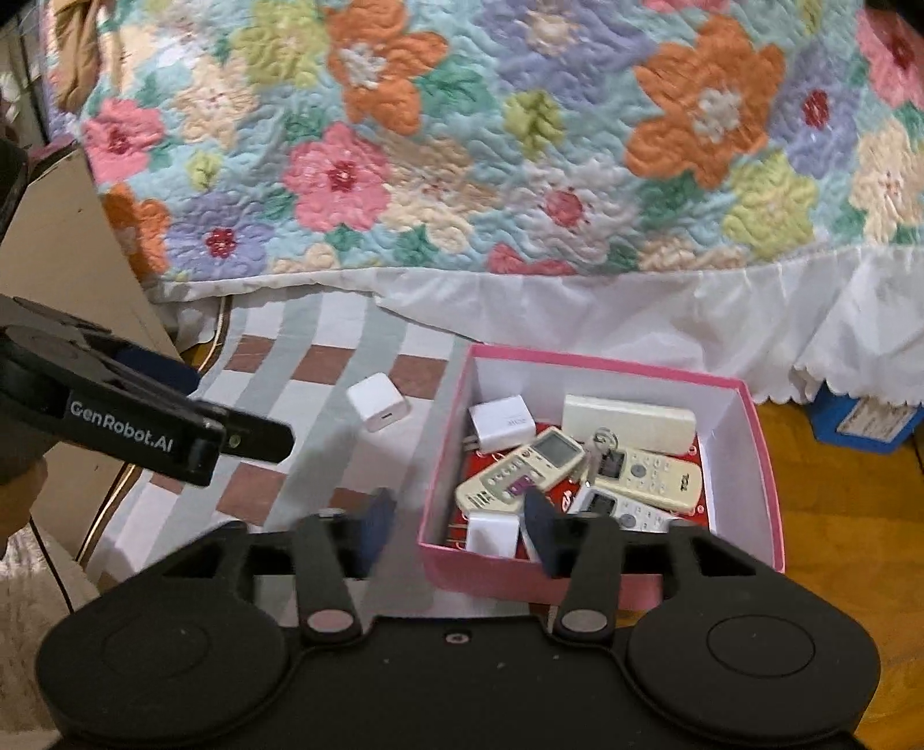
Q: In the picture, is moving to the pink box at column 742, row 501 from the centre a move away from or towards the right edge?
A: Towards
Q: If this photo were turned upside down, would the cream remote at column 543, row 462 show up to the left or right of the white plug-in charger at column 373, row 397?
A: Left
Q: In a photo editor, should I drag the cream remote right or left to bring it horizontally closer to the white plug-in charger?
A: Left
